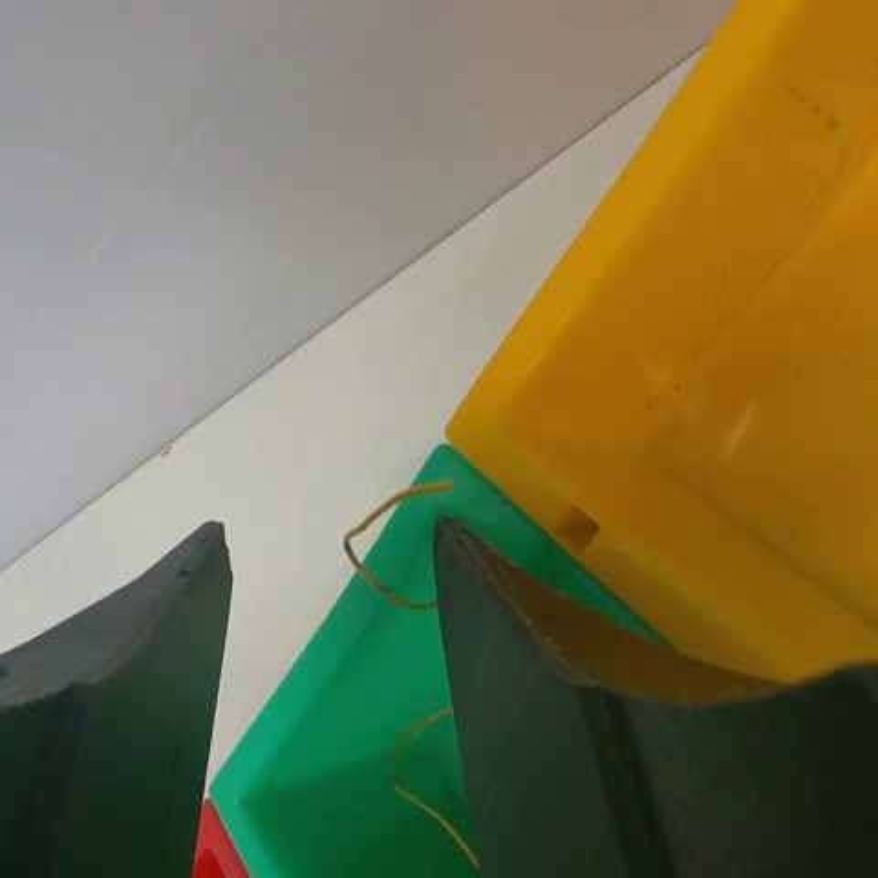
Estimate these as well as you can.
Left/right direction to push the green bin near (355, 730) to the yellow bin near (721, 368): right.
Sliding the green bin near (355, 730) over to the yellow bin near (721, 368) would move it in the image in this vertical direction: up.
